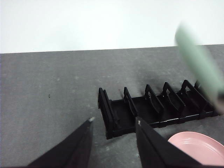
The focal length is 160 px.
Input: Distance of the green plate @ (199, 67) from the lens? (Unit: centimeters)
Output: About 28.3 centimeters
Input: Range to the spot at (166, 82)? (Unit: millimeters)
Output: About 515 millimeters
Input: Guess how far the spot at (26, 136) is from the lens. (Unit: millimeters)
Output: About 401 millimeters
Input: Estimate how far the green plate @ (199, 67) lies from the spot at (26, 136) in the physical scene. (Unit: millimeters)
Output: About 423 millimeters
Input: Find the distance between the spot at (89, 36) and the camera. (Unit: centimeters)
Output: About 72.1 centimeters
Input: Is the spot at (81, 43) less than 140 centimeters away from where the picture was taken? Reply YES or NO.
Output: YES
